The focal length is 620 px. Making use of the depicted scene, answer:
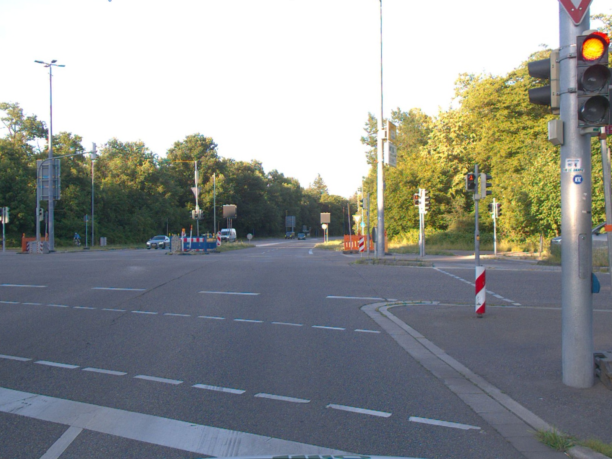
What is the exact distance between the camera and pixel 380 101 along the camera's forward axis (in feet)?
112

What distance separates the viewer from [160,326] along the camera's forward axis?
929 centimetres

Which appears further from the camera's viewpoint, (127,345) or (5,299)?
(5,299)

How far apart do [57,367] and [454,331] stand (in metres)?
5.37

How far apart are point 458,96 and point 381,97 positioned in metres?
38.8

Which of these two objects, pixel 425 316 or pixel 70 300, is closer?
pixel 425 316

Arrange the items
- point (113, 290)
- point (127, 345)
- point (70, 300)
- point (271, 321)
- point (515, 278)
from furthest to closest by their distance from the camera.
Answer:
point (515, 278) → point (113, 290) → point (70, 300) → point (271, 321) → point (127, 345)

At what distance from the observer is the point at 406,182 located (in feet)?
204

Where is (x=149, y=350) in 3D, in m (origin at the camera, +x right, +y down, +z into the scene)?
(-1.94, 1.43, 7.61)

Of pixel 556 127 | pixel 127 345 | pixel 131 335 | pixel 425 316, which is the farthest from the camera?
pixel 425 316

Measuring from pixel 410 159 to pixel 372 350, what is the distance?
58.4m

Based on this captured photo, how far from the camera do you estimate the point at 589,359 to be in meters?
6.91

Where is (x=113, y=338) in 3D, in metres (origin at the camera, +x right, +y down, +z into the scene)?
(-2.64, 1.42, 8.42)

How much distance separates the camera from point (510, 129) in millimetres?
51628

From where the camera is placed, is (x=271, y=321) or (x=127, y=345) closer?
(x=127, y=345)

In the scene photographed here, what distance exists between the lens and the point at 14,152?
77.0 m

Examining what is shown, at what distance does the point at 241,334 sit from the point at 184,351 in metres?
1.30

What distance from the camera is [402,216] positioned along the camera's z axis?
197 feet

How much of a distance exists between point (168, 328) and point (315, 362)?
3022 millimetres

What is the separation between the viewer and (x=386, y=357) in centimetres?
729

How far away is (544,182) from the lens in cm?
4267

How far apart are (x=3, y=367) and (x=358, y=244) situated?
1073 inches

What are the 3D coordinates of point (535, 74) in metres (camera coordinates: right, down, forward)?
(2.41, -1.56, 6.57)
